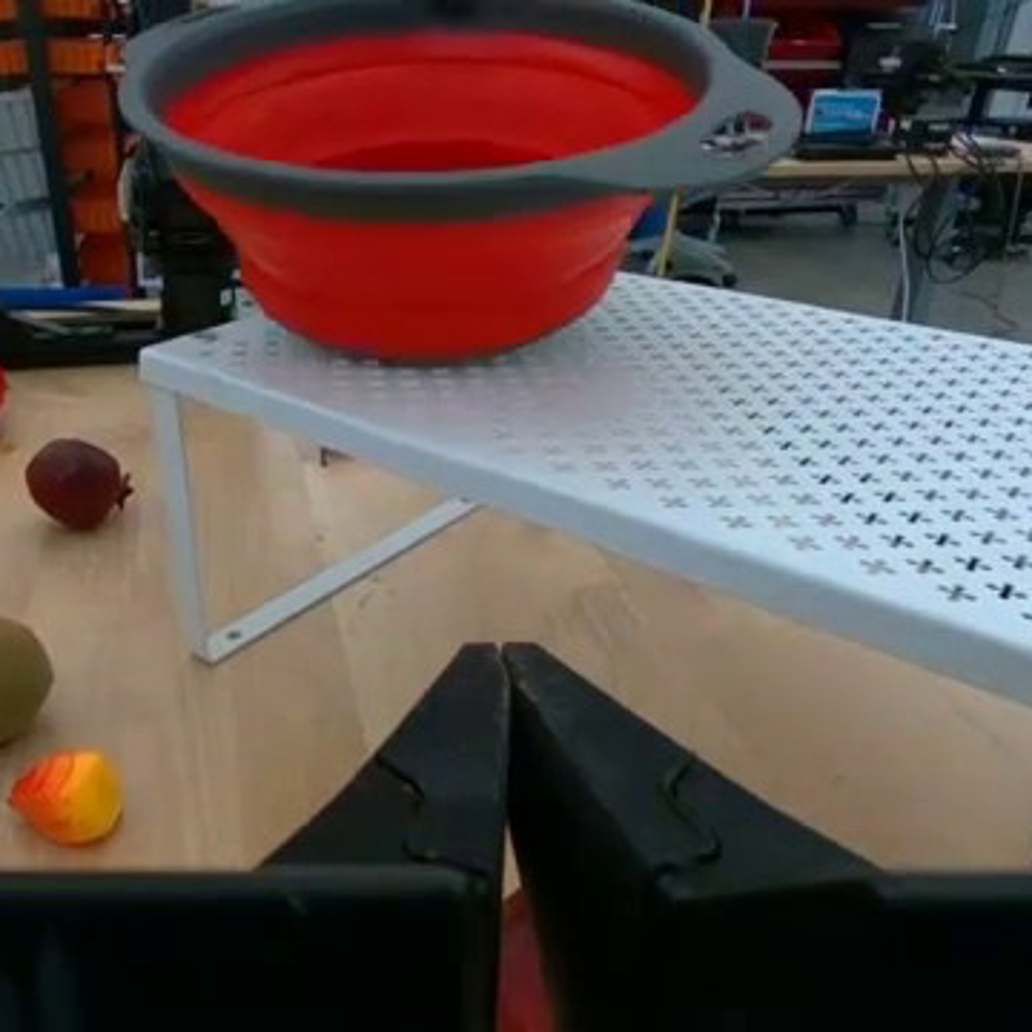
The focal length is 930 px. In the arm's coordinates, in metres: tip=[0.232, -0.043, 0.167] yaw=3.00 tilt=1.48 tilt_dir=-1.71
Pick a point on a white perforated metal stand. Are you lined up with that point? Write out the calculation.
White perforated metal stand: pixel (990, 503)
Spot straight below the gripper: below the image
Error right in the image ≈ 0.131 m
Error up in the image ≈ 0.115 m
Image right, in the arm's axes = (cos(yaw), sin(yaw)) = (cos(3.00), sin(3.00)) = (-0.990, 0.141)
Image up, in the arm's axes = (-sin(yaw), cos(yaw)) = (-0.141, -0.990)
Move = error right × image right + error up × image up = 0.131 × (-0.990, 0.141) + 0.115 × (-0.141, -0.990) = (-0.146, -0.095) m
New position = tip + move = (0.232, -0.043) + (-0.146, -0.095) = (0.086, -0.138) m
Length of the move = √((-0.146)² + (-0.095)²) = 0.174 m
Lined up (within 0.02 m)? 0.174 ≥ 0.02, so no
